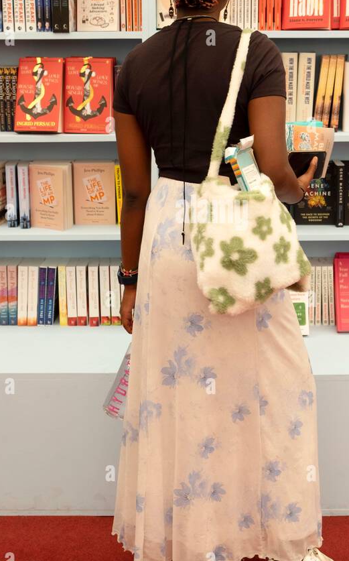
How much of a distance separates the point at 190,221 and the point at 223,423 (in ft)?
1.70

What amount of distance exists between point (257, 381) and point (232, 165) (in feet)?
1.72

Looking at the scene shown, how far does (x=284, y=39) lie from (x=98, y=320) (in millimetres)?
1181

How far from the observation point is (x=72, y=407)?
111 inches

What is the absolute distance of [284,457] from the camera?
2.20 metres

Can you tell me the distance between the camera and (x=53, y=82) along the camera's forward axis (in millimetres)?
3061

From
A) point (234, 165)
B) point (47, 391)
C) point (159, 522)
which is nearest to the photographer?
point (234, 165)

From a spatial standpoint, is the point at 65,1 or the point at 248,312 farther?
the point at 65,1

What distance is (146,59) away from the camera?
2021 millimetres

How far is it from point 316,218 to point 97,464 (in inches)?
44.1

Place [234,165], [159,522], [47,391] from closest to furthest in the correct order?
[234,165], [159,522], [47,391]

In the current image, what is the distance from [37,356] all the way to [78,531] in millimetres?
551

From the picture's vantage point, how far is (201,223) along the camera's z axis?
1915mm

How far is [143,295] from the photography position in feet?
7.13

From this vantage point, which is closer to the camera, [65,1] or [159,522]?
[159,522]

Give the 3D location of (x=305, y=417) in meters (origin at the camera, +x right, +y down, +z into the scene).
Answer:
(0.31, 0.33, 2.19)

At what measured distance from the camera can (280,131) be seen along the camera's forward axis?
197cm

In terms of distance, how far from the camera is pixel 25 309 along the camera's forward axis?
3.25 m

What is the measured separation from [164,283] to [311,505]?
674mm

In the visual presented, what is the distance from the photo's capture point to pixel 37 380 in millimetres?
2821

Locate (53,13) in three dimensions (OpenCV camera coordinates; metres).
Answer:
(-0.39, -0.87, 2.97)

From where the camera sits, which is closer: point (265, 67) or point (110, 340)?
point (265, 67)

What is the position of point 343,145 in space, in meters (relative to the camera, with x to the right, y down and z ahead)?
(0.62, -0.49, 3.31)
